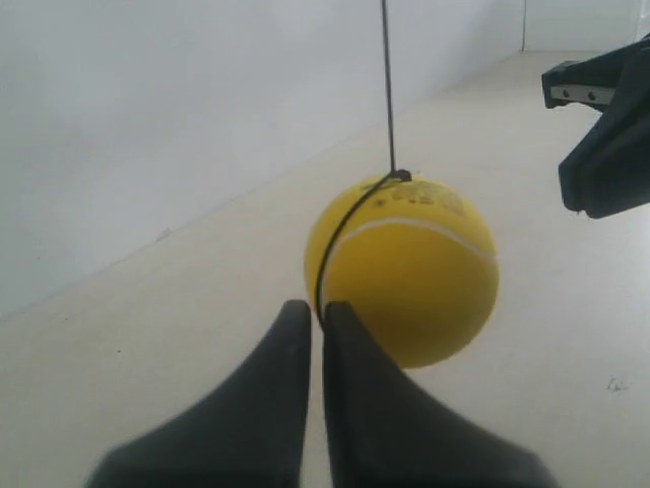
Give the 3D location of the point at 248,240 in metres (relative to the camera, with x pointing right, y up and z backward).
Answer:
(-0.088, -0.022, -0.587)

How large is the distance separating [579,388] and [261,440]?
0.345 m

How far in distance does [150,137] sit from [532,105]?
60.6cm

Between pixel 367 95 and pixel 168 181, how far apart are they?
0.366 m

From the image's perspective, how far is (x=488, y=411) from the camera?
33.6 cm

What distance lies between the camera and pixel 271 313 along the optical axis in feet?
1.517

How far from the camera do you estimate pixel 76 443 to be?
0.369m

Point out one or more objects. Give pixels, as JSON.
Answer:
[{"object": "ball", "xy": [406, 275]}]

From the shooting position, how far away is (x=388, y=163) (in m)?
0.717

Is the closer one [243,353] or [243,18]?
[243,353]

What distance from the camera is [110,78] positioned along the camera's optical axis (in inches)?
20.44

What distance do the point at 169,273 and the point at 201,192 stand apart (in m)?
0.134

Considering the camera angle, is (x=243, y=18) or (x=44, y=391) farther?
(x=243, y=18)

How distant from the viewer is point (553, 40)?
108.1 centimetres

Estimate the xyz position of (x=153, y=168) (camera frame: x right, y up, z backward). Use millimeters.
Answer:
(-197, 62, -586)

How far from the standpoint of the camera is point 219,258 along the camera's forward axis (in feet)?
1.839

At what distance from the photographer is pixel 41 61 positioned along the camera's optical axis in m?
0.468
